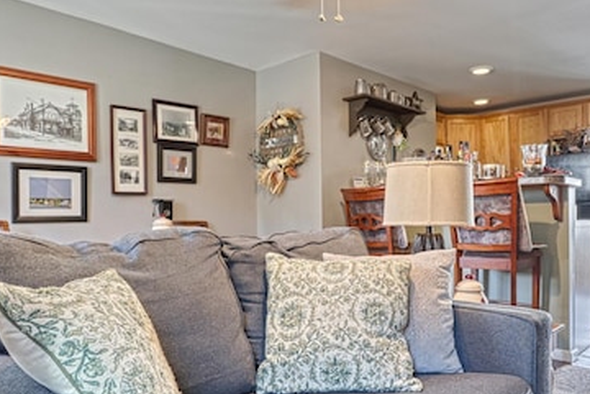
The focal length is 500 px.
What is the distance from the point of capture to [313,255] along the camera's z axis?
1.90 metres

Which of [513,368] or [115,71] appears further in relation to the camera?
[115,71]

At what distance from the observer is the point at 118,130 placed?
366 cm

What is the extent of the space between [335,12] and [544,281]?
7.77ft

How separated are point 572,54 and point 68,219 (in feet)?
13.4

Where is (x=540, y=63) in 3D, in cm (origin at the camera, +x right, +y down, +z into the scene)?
(215, -116, 437)

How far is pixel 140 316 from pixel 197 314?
289mm

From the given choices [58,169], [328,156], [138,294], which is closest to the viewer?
[138,294]

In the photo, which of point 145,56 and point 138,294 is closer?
point 138,294

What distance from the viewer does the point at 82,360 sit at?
93cm

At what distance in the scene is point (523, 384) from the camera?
5.03 feet

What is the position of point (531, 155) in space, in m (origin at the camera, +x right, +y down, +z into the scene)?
(2.00, -0.35, 4.16)

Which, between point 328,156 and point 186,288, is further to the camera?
point 328,156

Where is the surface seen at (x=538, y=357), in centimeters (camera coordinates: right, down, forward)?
(80, 52, 158)

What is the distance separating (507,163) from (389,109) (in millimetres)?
1994

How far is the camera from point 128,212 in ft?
12.2

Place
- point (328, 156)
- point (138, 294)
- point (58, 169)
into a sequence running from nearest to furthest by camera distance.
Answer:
point (138, 294) < point (58, 169) < point (328, 156)

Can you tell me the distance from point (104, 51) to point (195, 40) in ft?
2.16

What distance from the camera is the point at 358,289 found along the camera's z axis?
5.19ft

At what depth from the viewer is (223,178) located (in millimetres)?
4325

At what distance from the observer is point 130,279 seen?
141 centimetres

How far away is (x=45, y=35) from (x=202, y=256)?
243cm

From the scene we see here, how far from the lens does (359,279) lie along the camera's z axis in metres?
1.61
